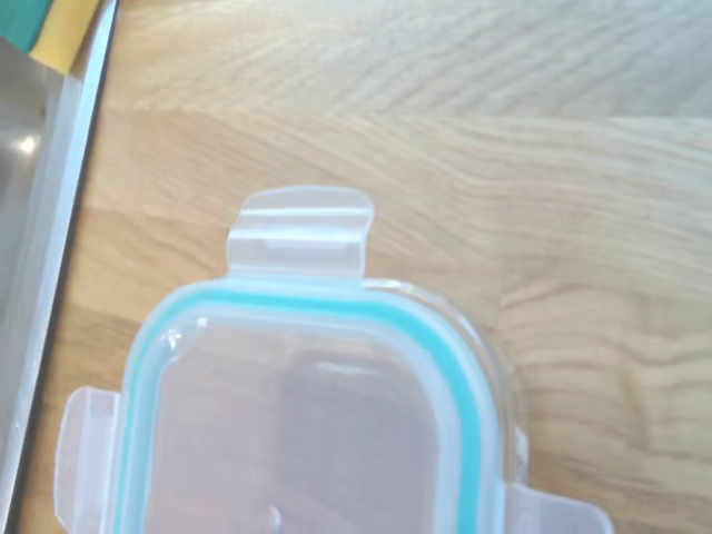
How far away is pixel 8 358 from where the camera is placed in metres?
0.35

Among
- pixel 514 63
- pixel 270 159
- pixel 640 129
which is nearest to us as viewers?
pixel 640 129

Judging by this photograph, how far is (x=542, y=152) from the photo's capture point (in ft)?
0.69

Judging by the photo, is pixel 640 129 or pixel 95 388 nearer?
pixel 640 129

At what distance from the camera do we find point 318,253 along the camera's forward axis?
250 mm

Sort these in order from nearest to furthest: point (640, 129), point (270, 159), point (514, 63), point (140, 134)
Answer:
point (640, 129) < point (514, 63) < point (270, 159) < point (140, 134)

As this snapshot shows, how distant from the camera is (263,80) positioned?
279mm

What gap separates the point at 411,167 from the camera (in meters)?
0.23

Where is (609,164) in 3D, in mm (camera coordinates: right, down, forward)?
(72, -32, 198)

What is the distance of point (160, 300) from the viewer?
29.9 cm

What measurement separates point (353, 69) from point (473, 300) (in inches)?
4.00

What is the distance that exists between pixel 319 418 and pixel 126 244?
14.1cm

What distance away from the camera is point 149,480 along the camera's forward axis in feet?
0.92

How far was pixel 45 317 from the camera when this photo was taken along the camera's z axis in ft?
1.11

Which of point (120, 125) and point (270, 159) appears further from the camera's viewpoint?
point (120, 125)

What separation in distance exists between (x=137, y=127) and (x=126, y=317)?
0.298 feet

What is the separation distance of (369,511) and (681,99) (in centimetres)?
16.0

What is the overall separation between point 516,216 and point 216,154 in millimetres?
141

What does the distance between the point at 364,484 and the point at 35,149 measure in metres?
0.26

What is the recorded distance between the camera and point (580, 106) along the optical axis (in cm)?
20.4

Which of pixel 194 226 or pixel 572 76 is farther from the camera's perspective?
pixel 194 226

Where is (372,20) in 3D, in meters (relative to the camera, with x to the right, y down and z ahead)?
(0.003, -0.094, 0.251)

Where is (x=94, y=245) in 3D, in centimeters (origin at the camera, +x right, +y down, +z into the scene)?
(-13.4, -1.3, 33.1)
